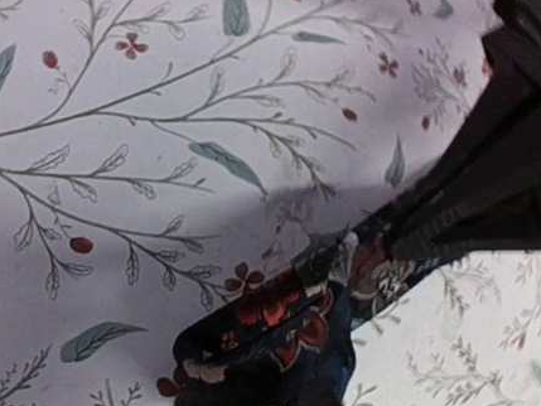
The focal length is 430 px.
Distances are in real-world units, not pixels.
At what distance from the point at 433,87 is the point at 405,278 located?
10.9cm

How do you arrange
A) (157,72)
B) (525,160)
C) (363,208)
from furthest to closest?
(363,208)
(157,72)
(525,160)

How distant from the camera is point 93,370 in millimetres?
135

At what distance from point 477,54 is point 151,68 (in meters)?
0.207

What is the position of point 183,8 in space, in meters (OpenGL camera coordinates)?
(-0.037, 0.083, -0.169)

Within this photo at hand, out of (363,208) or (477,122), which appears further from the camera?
(363,208)

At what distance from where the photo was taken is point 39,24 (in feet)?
0.468

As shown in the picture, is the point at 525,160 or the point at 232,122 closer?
the point at 525,160

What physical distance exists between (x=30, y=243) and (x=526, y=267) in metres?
0.268

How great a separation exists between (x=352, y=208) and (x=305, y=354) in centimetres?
8.3

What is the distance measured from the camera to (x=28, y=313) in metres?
0.129

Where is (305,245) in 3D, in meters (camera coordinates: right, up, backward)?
(0.014, -0.017, -0.176)

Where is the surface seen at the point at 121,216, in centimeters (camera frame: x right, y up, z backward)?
(-5.3, -0.5, -14.7)

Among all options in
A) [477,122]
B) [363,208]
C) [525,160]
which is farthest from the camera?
[363,208]

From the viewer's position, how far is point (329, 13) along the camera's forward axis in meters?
0.201

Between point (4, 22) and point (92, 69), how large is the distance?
0.044 meters

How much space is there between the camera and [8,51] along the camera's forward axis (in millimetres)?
136

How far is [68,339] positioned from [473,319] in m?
0.197

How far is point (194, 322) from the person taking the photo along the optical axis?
152 mm

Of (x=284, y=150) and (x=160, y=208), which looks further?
(x=284, y=150)

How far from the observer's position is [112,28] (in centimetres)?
15.5

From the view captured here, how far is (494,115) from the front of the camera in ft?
0.440

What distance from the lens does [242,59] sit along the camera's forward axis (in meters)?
0.176
